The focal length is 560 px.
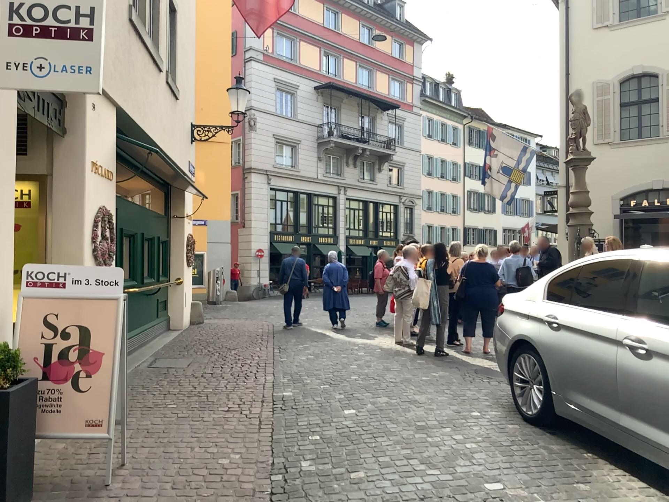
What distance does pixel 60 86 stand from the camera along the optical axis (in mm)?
3346

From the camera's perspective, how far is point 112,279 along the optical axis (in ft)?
12.2

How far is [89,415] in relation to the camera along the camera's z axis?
349cm

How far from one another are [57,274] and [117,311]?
1.59ft

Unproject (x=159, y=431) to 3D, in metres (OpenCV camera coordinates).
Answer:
(-1.33, 1.42, 4.39)

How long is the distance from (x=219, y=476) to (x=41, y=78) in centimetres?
271

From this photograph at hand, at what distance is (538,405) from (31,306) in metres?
3.79

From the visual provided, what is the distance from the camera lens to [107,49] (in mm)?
3402

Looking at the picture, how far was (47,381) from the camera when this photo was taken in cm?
351

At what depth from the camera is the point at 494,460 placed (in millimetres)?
3777

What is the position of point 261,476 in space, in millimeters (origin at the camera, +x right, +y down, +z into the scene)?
(-444, 1475, 3662)

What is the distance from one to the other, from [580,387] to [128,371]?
10.2 feet

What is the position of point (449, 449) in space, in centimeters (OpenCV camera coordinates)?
(86, 142, 400)

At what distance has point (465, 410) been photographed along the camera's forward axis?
16.3 ft

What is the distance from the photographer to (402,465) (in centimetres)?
372

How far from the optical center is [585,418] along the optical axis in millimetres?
3848
